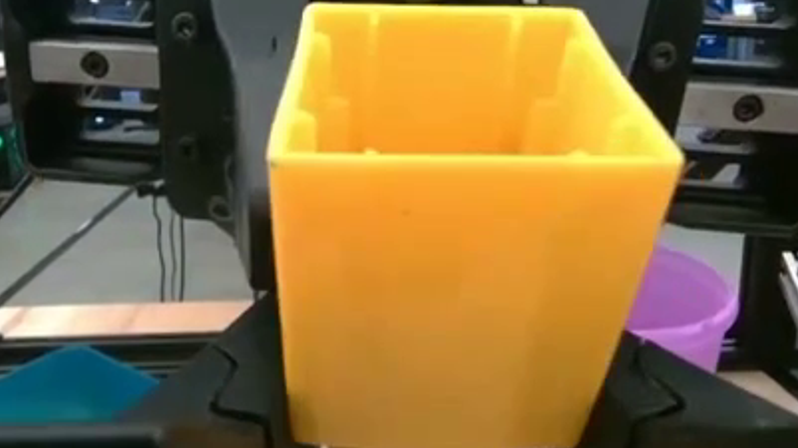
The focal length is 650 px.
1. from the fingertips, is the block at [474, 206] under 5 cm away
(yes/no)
no
